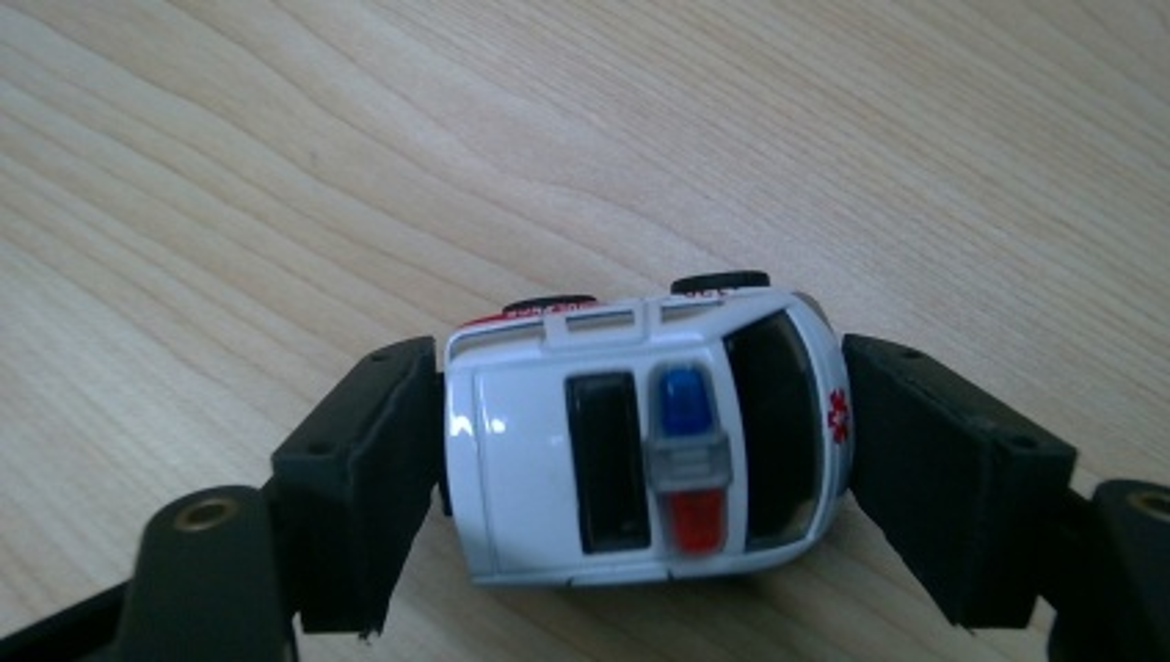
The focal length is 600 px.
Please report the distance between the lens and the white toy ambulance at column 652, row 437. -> about 7.8 cm
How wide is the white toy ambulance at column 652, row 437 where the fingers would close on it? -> about 5.2 cm
